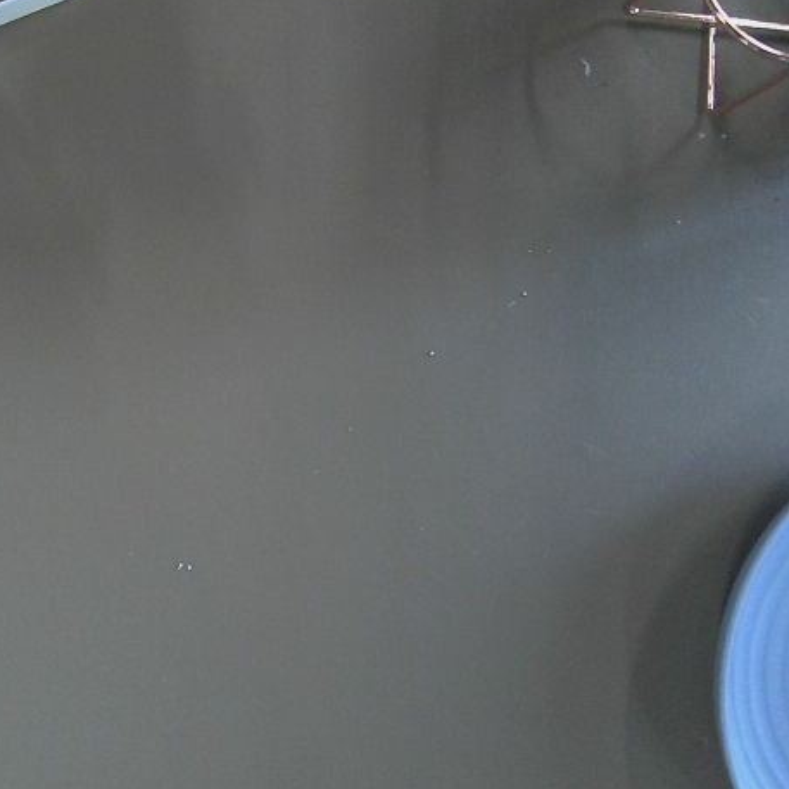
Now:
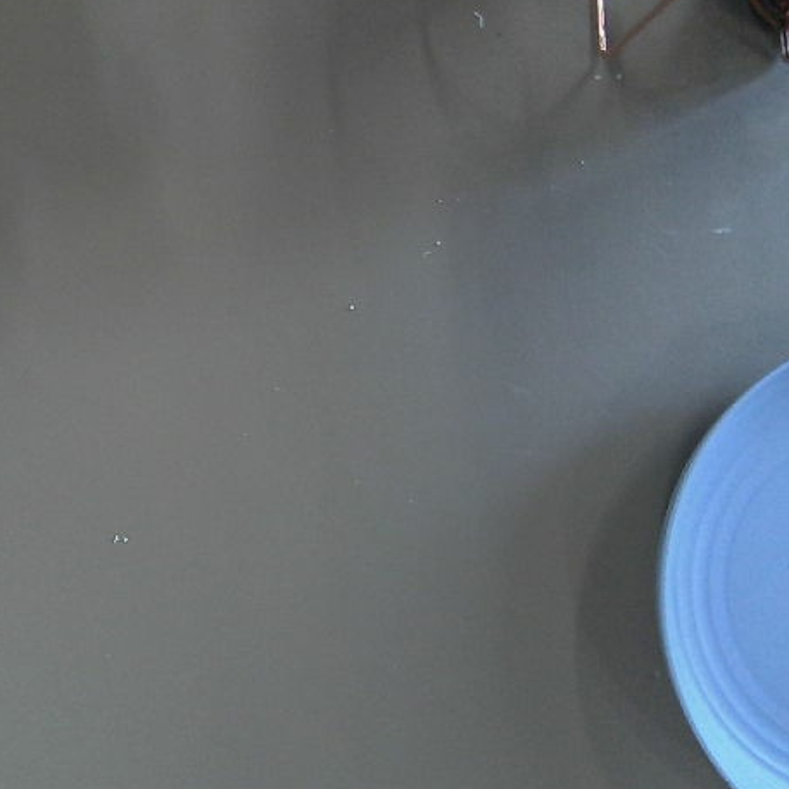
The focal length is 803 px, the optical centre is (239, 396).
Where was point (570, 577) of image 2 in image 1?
[627, 642]
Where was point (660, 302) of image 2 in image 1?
[744, 372]
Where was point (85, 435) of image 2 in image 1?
[155, 462]
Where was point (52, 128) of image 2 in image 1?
[145, 150]
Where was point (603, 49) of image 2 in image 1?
[710, 107]
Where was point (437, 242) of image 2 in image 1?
[523, 294]
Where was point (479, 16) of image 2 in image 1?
[586, 64]
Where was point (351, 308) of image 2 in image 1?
[430, 354]
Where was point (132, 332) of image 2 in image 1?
[209, 362]
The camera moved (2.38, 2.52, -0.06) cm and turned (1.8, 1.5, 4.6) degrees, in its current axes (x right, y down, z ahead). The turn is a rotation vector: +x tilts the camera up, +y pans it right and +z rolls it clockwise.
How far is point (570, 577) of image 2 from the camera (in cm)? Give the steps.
Same point in image 1: (627, 642)
Lens distortion: small
With the camera's turn undone = (627, 642) rotated by (-1.8, -1.5, -4.6) degrees = (624, 635)
Shift in y = 635 - 577 = 58 px
Pixels from centre = 635 - 396 = 239 px
Depth = (focal length × move down - pixels from centre × move ahead) / shift = (803 × 2.52 - 239 × (-0.06)) / 58 = (2023.56 - (-14.34)) / 58 = 2037.9 / 58 = 35.1 cm
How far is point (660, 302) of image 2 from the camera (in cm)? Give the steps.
Same point in image 1: (744, 372)
Lens distortion: small
With the camera's turn undone = (744, 372) rotated by (-1.8, -1.5, -4.6) degrees = (712, 358)
Shift in y = 358 - 302 = 56 px
Pixels from centre = 358 - 396 = -38 px
Depth = (focal length × move down - pixels from centre × move ahead) / shift = (803 × 2.52 - (-38) × (-0.06)) / 56 = (2023.56 - 2.28) / 56 = 2021.28 / 56 = 36.1 cm
